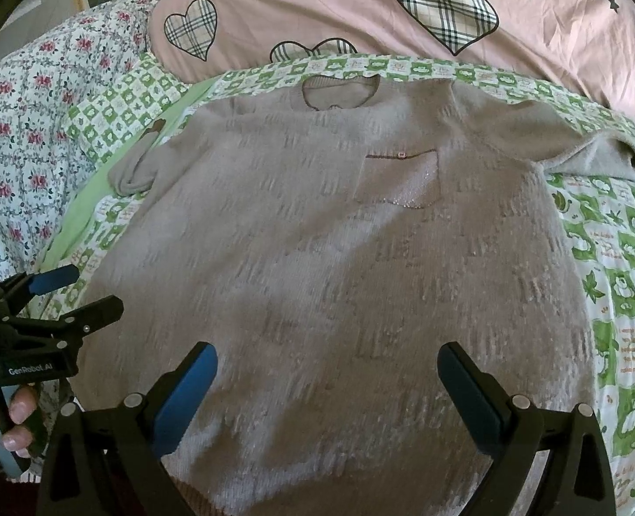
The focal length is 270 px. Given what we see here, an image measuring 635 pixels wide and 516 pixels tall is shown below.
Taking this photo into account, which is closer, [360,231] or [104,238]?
[360,231]

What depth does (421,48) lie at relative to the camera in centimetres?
39.2

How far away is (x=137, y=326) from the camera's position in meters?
0.194

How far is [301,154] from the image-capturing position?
0.257 m

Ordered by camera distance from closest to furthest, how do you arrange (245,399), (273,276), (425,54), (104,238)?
(245,399)
(273,276)
(104,238)
(425,54)

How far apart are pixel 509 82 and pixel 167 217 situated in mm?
570

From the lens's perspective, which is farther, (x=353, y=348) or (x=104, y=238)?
(x=104, y=238)

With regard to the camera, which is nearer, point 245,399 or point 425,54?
point 245,399

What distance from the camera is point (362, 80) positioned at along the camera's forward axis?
1.244 ft

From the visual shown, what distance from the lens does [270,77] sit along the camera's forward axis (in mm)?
485

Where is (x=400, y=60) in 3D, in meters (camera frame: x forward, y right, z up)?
(0.401, 0.156, 0.383)

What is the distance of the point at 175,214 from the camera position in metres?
0.241

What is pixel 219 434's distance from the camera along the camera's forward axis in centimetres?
12.6

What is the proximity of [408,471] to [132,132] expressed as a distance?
84.1 cm

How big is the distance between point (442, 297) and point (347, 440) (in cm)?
9.9

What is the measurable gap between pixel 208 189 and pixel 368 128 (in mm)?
182

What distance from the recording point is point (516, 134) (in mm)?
226

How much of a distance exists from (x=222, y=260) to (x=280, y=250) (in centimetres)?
4.6

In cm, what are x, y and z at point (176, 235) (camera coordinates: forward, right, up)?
(22.4, -13.0, 2.2)

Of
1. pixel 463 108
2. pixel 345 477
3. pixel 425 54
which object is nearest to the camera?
pixel 345 477

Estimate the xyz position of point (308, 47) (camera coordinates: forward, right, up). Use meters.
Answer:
(0.464, -0.023, 0.468)

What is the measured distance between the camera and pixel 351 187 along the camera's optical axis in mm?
227

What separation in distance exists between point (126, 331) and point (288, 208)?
0.614 ft
